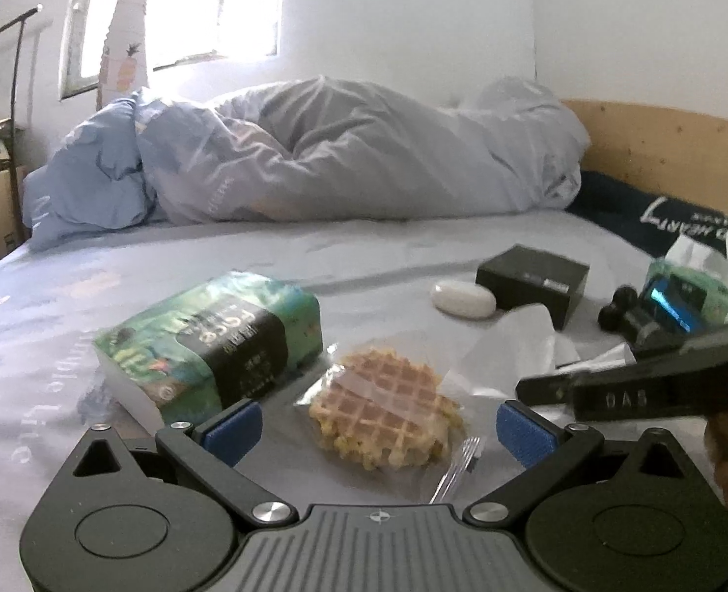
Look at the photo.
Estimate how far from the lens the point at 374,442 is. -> 16.3 centimetres
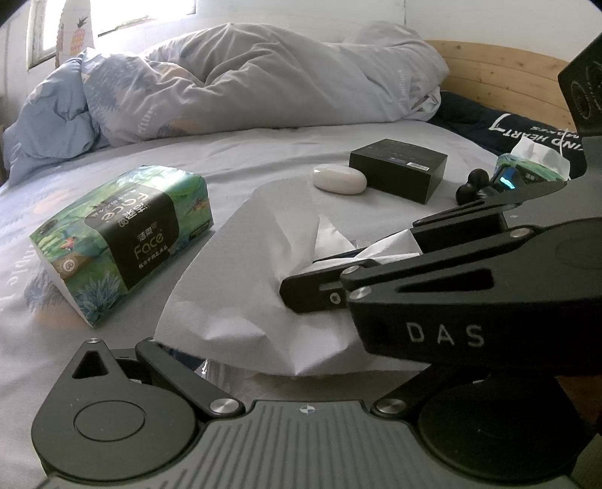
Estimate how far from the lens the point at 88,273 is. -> 12.1 centimetres
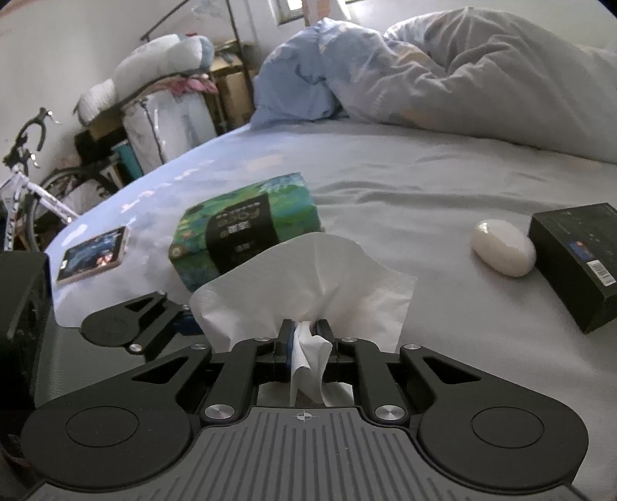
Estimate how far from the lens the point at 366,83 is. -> 53.0 centimetres
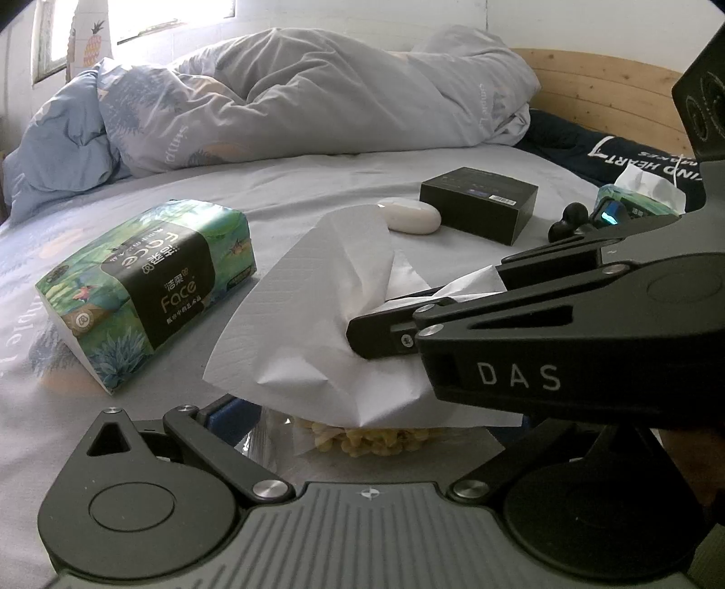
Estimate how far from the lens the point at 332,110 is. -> 49.8 centimetres
